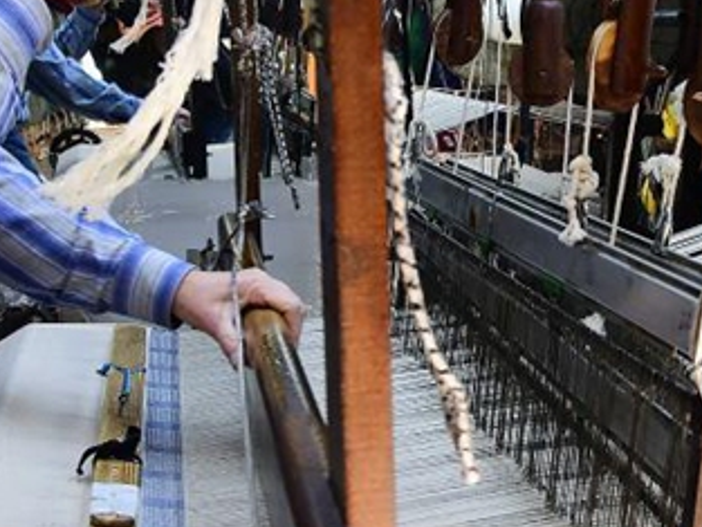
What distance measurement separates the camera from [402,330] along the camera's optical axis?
5.82 ft

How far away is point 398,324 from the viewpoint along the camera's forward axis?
5.91 feet

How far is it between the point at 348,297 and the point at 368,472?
0.40 ft

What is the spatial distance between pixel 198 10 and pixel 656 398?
659 mm

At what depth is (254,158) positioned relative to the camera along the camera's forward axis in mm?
1741

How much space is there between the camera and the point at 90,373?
1.56m

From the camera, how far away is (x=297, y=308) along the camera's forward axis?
53.7 inches

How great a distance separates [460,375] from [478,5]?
29.3 inches

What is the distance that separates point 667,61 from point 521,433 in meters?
2.01

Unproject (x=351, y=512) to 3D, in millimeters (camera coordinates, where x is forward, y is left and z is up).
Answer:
(721, 0, -157)

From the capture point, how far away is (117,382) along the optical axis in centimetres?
150

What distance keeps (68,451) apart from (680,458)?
68 centimetres

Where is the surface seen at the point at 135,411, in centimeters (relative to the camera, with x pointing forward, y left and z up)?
(142, 27, -18)

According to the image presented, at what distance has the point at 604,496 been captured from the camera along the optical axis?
1.16m

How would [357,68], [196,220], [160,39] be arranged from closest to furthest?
[357,68], [196,220], [160,39]

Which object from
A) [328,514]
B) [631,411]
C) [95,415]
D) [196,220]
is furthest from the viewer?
[196,220]

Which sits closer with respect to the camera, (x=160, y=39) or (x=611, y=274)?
(x=611, y=274)

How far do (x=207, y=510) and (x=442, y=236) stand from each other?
677mm

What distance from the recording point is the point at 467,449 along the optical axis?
748 mm

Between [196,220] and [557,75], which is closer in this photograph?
[557,75]

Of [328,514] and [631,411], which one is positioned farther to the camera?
[631,411]

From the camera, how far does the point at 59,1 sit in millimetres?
1862

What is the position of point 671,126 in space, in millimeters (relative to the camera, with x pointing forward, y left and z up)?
(2863, -844, 361)
